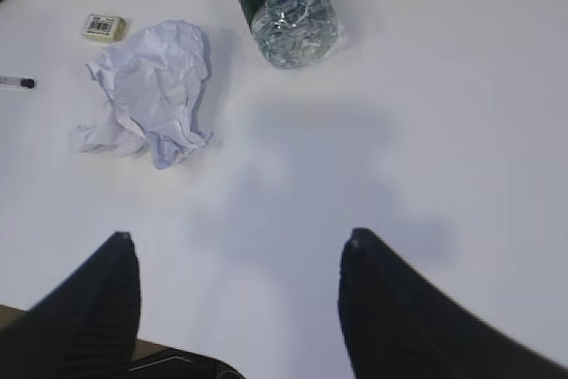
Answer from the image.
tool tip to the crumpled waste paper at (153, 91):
0.247 m
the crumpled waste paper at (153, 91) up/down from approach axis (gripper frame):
0.043 m down
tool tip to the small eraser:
0.360 m
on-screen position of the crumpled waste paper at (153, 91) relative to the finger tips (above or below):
above
